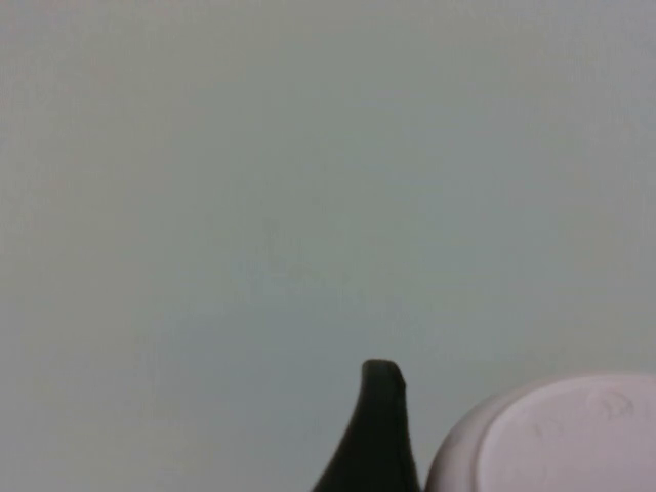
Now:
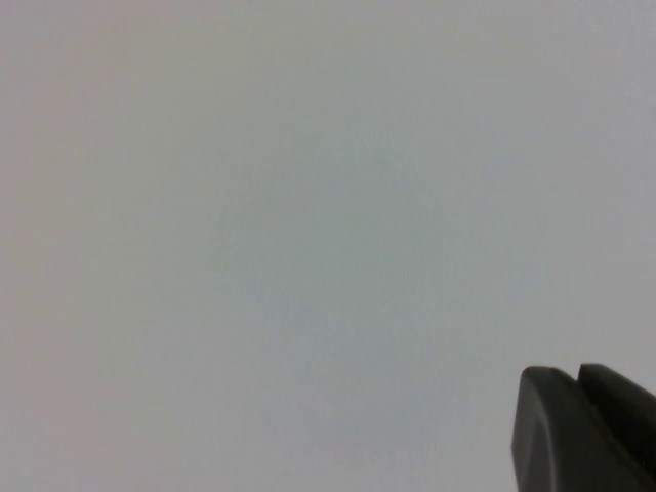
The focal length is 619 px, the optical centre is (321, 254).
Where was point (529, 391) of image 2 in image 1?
on the gripper
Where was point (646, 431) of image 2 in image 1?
on the gripper
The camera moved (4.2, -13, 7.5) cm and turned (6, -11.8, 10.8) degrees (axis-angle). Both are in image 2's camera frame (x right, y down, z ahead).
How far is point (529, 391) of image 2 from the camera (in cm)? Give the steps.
In image 1: it moves with the camera, so can't triangulate
Estimated depth ≈ 10.6 cm
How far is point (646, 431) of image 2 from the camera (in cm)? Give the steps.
In image 1: it moves with the camera, so can't triangulate
Estimated depth ≈ 9.2 cm
